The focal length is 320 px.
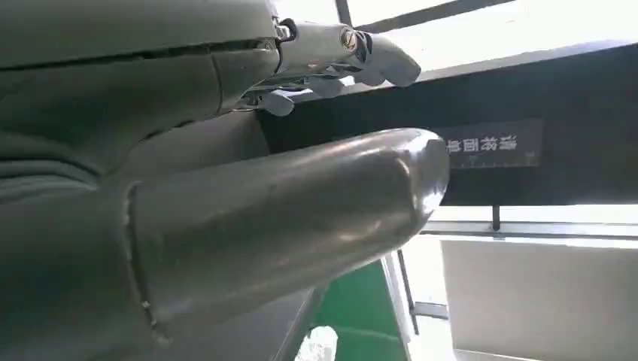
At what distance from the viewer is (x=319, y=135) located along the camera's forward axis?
0.310 m

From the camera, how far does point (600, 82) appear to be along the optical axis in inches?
8.24
